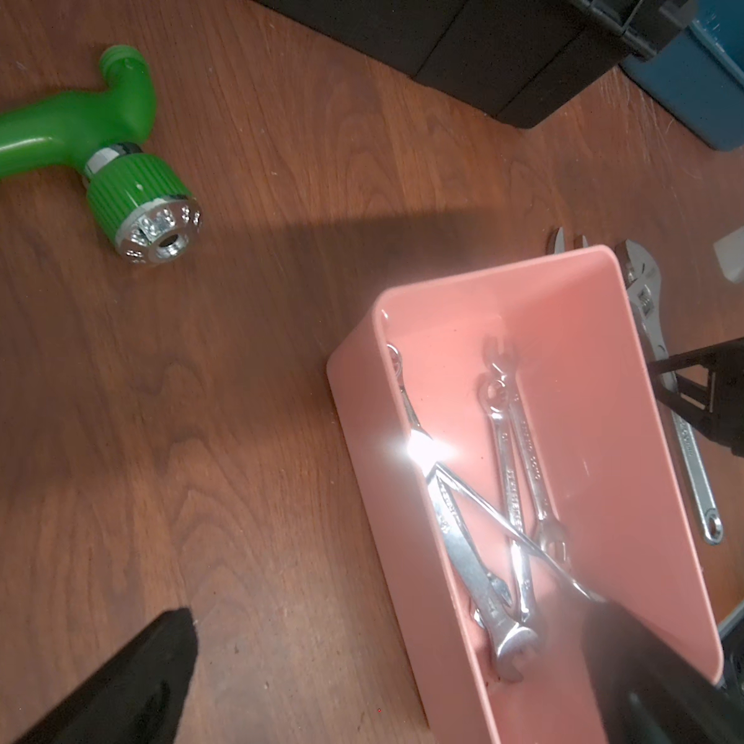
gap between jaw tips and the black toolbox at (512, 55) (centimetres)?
That's about 29.5 centimetres.
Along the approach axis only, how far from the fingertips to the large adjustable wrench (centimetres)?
Approximately 31.0 centimetres.
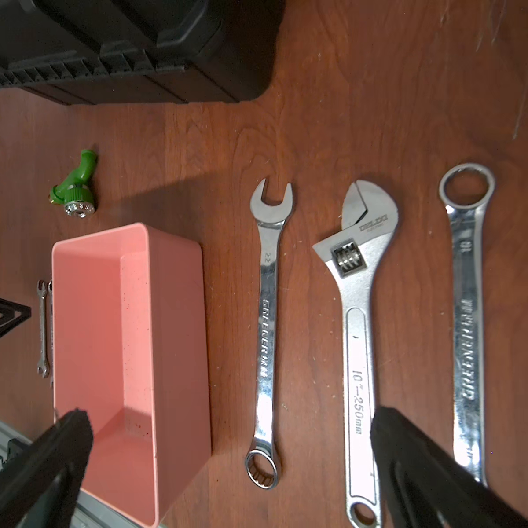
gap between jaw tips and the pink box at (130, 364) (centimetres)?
That's about 31.5 centimetres.
